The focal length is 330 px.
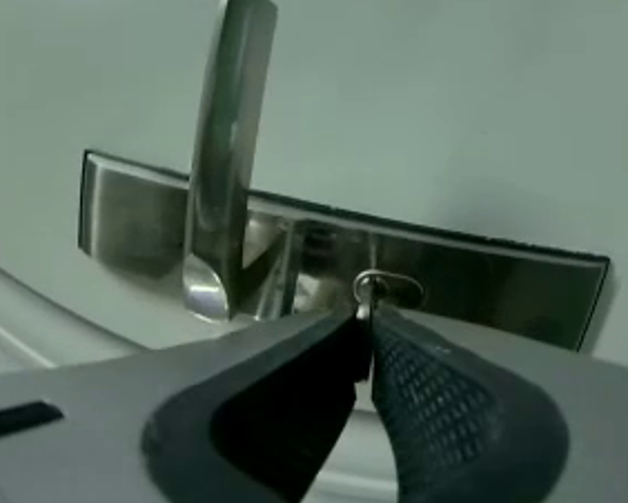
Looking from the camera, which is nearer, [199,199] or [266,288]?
[199,199]

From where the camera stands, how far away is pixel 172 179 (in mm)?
186

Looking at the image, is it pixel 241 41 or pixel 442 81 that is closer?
pixel 241 41

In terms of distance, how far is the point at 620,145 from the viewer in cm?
13.5

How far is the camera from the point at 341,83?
155 mm

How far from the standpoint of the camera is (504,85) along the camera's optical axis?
13.9 cm

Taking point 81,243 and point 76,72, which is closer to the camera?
point 76,72

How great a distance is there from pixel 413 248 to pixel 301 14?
13.7 cm

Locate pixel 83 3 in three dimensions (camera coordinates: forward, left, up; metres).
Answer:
(0.170, 0.167, 0.152)

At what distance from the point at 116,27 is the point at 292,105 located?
13.1cm

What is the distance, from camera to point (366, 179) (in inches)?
6.67

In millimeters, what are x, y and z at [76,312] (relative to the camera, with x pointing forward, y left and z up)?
(247, 179, -55)

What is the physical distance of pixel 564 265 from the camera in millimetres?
159

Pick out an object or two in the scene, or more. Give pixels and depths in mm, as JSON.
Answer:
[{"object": "lock", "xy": [386, 288], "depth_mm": 178}]

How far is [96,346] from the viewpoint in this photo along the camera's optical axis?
26.8cm

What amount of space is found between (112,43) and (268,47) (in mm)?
136

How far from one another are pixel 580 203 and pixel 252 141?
0.17 m

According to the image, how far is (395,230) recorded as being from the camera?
0.17 meters
